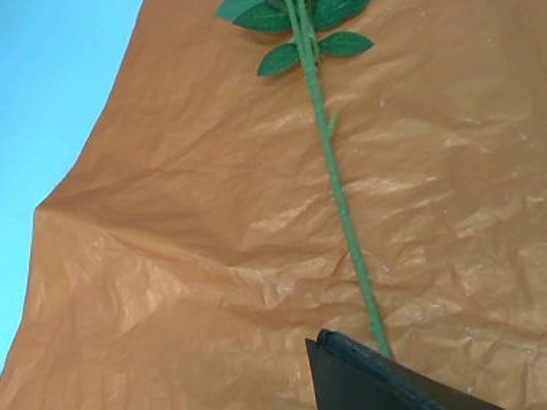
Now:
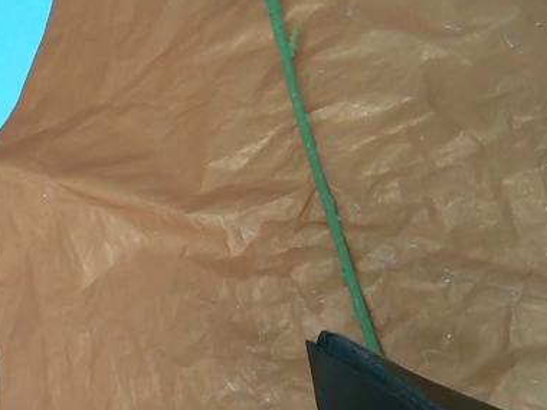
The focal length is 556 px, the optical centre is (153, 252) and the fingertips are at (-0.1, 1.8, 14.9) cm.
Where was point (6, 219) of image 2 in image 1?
[56, 264]
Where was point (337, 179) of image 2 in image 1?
[367, 244]
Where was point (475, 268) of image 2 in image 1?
[494, 328]
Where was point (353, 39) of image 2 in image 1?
[384, 125]
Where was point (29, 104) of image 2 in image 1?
[87, 164]
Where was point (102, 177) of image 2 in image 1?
[151, 231]
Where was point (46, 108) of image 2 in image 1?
[103, 169]
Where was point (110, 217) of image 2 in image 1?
[154, 268]
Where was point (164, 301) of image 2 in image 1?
[200, 347]
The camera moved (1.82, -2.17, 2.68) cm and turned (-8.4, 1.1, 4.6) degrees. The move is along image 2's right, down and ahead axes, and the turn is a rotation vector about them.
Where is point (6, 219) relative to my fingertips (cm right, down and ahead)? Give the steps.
Same point in image 1: (56, 264)
Lens distortion: small
Corrected for the turn = (56, 264) rotated by (8.4, -1.1, -4.6) degrees = (42, 190)
Disparity in x = 42 − 6 = 36 px
Pixels from centre = 42 − 153 = -111 px
Depth = (focal length × move right − pixels from centre × move ahead) / disparity = (556 × 1.82 − (-111) × 2.68) / 36 = (1011.92 − (-297.48)) / 36 = 1309.4 / 36 = 36.4 cm
Right of the camera = (x − centre x) × depth / focal length = (6 − 153) × 36.4 / 556 = -9.6 cm
Down from the camera = (y − centre y) × depth / focal length = (219 − 252) × 36.4 / 556 = -2.2 cm
From the fingertips = (right, down, depth) − fingertips = (-9.6, -2.2, 36.4) − (-0.1, 1.8, 14.9) = (-9.5, -4.0, 21.5) cm
Between the fingers? no
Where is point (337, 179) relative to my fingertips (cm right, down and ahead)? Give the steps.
Same point in image 1: (367, 244)
Lens distortion: small
Corrected for the turn = (367, 244) rotated by (8.4, -1.1, -4.6) degrees = (353, 145)
Disparity in y = 145 − 179 = -34 px
Pixels from centre = 145 − 252 = -107 px
Depth = (focal length × move down − pixels from centre × move ahead) / disparity = (556 × (-2.17) − (-107) × 2.68) / (-34) = (-1206.52 − (-286.76)) / (-34) = -919.76 / (-34) = 27.1 cm
Right of the camera = (x − centre x) × depth / focal length = (337 − 153) × 27.1 / 556 = 9.0 cm
Down from the camera = (y − centre y) × depth / focal length = (179 − 252) × 27.1 / 556 = -3.6 cm
From the fingertips = (right, down, depth) − fingertips = (9.0, -3.6, 27.1) − (-0.1, 1.8, 14.9) = (9.1, -5.4, 12.2) cm
Between the fingers? no
